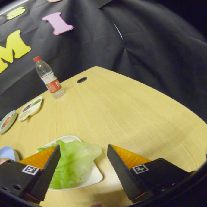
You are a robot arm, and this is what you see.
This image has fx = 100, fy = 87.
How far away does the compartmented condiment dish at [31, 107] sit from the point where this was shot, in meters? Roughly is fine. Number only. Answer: 0.40
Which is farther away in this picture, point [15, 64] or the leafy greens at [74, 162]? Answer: point [15, 64]
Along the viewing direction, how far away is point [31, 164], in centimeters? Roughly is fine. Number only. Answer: 6
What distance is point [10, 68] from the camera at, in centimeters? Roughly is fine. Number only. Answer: 43
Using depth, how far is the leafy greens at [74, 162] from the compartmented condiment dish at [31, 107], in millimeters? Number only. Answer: 422
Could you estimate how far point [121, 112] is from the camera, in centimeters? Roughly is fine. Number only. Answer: 24
